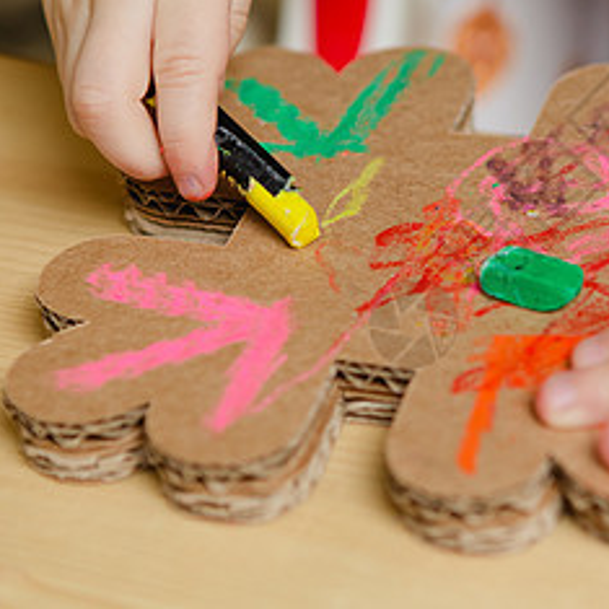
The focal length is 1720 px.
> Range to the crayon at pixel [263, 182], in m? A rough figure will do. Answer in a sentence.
The distance between the lens and the crayon at pixel [263, 182] is 0.39 m.
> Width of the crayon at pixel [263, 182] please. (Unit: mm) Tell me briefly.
For the crayon at pixel [263, 182], the width is 11 mm.
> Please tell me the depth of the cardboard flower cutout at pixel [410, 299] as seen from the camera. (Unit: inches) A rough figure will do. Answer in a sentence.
The estimated depth of the cardboard flower cutout at pixel [410, 299] from the camera is 15 in.
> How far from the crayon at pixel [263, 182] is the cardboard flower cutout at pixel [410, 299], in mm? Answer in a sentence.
The distance from the cardboard flower cutout at pixel [410, 299] to the crayon at pixel [263, 182] is 47 mm.
